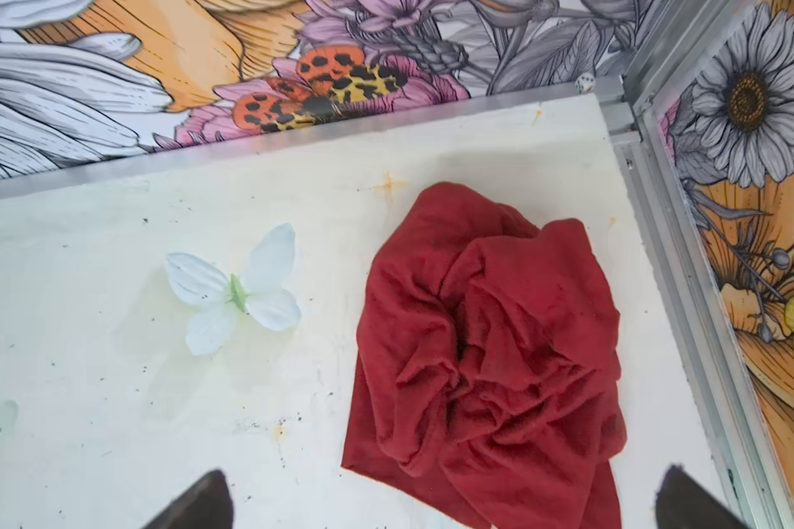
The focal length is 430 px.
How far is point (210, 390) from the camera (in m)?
0.322
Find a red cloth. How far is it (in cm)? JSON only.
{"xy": [484, 347], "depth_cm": 26.4}
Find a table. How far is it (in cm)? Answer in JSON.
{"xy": [72, 376], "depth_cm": 32.2}
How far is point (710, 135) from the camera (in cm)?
37.5
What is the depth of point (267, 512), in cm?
30.1
